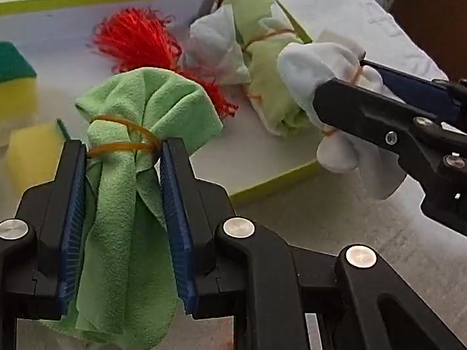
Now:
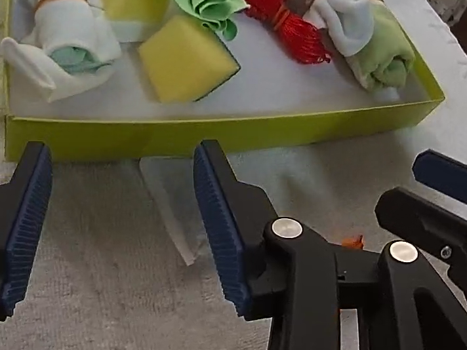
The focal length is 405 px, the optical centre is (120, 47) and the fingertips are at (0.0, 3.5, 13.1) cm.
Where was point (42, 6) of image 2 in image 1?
out of view
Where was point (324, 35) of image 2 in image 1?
[229, 85]
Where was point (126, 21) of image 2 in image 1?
out of view
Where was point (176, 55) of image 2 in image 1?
[40, 156]
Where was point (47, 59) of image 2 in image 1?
out of view
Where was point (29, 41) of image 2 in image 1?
out of view
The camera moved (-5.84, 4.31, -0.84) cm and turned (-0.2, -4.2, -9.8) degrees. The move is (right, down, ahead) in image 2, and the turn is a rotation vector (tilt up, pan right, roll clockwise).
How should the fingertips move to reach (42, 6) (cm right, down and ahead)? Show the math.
Same point in image 1: out of view, so can't triangulate
Depth by eye ~ 18.6 cm
Right of the camera = (x - centre x) * depth / focal length = (42 - 120) * 18.6 / 405 = -3.6 cm
Down from the camera = (y - centre y) * depth / focal length = (6 - 47) * 18.6 / 405 = -1.9 cm
From the fingertips = (right, down, depth) - fingertips = (-3.6, -1.9, 18.6) - (0.0, 3.5, 13.1) = (-3.6, -5.4, 5.5) cm
Between the fingers? no
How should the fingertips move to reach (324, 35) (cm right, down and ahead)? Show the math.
Same point in image 1: (229, 85)
Lens distortion: too large to triangulate
Depth by eye ~ 24.1 cm
Right of the camera ~ 13.4 cm
Down from the camera ~ -0.8 cm
From the fingertips = (right, down, depth) - fingertips = (13.4, -0.8, 24.1) - (0.0, 3.5, 13.1) = (13.4, -4.3, 11.0) cm
Between the fingers? no
